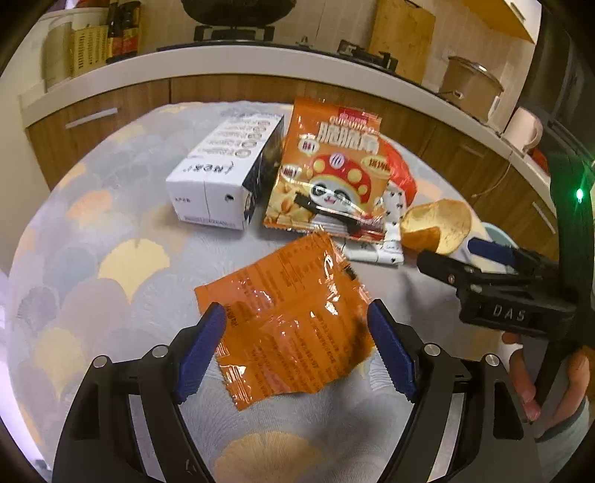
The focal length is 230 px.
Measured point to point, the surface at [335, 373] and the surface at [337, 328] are 2.5 centimetres apart.
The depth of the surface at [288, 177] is 15.4 centimetres.
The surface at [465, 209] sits 18.0 centimetres from the camera.
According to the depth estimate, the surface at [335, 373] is 10.7 centimetres from the camera.
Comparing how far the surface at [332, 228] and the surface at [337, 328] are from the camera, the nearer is the surface at [337, 328].
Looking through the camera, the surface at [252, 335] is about 11.1 centimetres away.
